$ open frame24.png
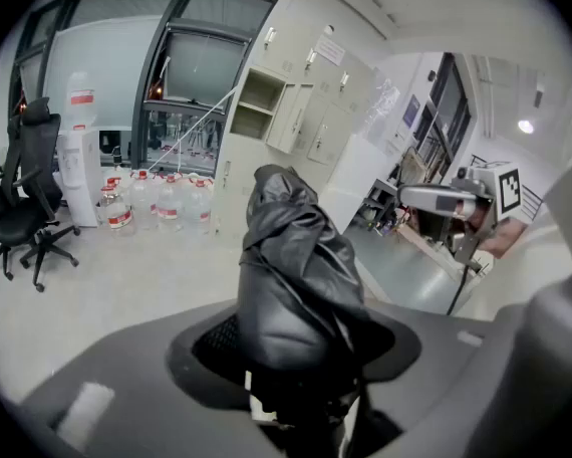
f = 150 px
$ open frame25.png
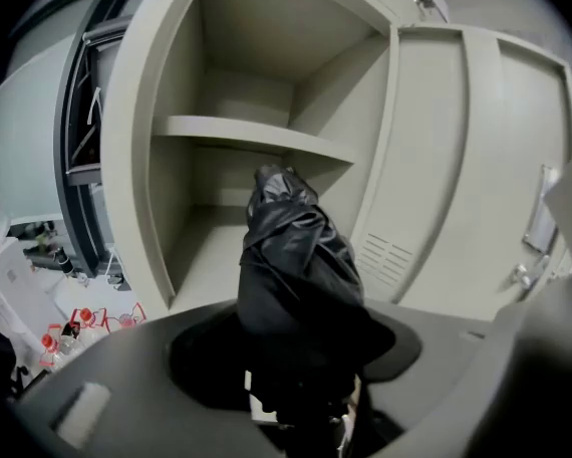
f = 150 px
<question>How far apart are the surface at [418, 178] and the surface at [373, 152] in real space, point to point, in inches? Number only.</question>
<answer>3.0</answer>
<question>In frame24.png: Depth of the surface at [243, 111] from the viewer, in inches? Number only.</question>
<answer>40.9</answer>
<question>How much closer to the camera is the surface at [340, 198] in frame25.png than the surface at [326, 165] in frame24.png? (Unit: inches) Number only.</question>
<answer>36.1</answer>
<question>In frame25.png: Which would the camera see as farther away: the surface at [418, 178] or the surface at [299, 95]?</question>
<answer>surface at [299, 95]</answer>
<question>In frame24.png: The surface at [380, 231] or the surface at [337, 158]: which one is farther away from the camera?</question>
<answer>surface at [380, 231]</answer>
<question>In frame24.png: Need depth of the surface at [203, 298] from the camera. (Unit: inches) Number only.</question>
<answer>37.2</answer>
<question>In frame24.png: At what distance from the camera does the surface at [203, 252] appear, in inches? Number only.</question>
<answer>47.4</answer>
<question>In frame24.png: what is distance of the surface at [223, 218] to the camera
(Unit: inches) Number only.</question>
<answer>46.2</answer>
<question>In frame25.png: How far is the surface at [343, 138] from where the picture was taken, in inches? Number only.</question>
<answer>9.5</answer>
